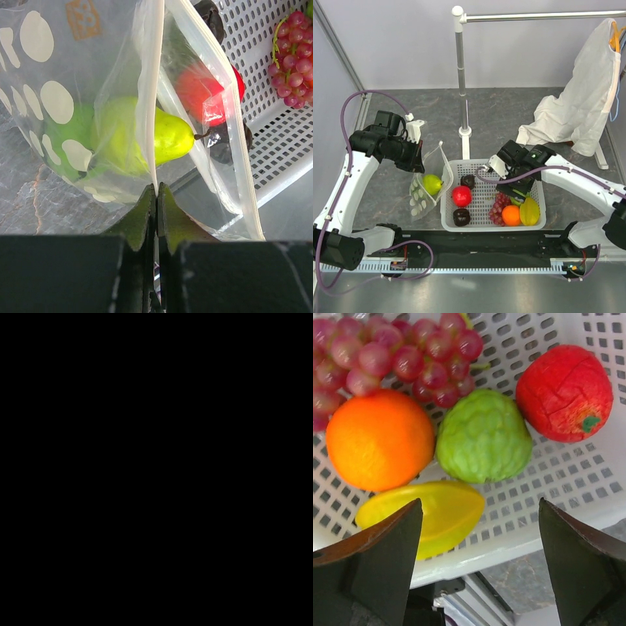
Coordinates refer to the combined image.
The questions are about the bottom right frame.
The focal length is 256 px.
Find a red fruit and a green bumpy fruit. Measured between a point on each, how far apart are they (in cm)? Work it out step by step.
Red fruit: pixel (566, 391), depth ≈ 15.7 cm
Green bumpy fruit: pixel (483, 437), depth ≈ 16.3 cm
Gap in the image plane ≈ 5.8 cm
Depth gap = 16.3 - 15.7 = 0.6 cm
Total distance = √(gap in the image plane² + depth gap²) = √(5.8² + 0.6²) = 5.8 cm
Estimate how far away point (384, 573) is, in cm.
9.1
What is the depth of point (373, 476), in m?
0.169
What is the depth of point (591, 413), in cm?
16.5
